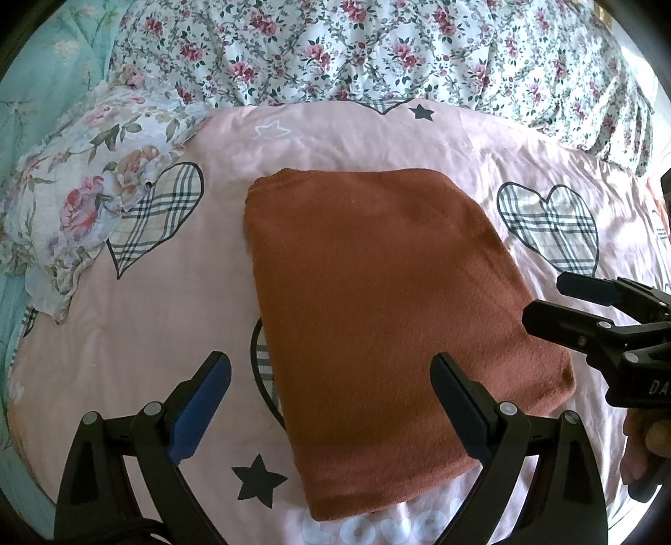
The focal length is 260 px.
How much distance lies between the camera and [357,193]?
26.5 cm

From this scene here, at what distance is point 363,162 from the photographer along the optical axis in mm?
331

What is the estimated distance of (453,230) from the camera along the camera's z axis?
0.235 meters

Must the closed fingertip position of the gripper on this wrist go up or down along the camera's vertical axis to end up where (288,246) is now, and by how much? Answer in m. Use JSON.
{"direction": "up", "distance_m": 0.067}

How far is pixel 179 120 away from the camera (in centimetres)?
36.6

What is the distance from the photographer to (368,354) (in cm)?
18.8

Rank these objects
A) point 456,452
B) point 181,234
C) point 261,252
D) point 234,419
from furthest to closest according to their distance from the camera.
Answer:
point 181,234
point 261,252
point 234,419
point 456,452

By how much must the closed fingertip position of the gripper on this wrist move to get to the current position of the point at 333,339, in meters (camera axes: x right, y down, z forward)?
(0.003, 0.010, 0.065)

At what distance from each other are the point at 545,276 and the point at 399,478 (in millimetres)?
288

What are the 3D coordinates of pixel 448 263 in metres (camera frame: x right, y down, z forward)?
(0.107, -0.016, 0.217)

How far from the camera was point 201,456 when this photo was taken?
177mm

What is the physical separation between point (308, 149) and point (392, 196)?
16.5cm

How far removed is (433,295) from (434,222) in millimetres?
81

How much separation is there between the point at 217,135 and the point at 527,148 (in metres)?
0.588

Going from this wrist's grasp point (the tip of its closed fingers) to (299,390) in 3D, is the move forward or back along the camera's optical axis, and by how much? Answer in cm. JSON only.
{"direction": "forward", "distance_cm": 5.2}

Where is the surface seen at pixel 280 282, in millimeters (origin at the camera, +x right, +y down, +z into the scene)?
(-43, 1, 224)

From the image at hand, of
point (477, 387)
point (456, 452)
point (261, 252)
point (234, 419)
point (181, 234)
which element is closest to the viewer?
point (477, 387)

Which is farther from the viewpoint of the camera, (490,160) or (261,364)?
(490,160)

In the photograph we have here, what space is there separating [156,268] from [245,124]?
28.3 centimetres

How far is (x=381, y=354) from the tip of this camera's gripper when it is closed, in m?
0.071

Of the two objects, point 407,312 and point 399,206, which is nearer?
point 407,312

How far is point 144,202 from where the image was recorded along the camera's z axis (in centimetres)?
33.7

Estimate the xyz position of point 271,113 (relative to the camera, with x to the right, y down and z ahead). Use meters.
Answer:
(-0.106, -0.303, 0.392)

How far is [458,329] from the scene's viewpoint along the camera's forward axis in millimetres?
188

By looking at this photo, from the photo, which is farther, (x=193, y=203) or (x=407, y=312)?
(x=193, y=203)

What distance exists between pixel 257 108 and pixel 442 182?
1.221ft

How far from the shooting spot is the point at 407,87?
14.66 inches
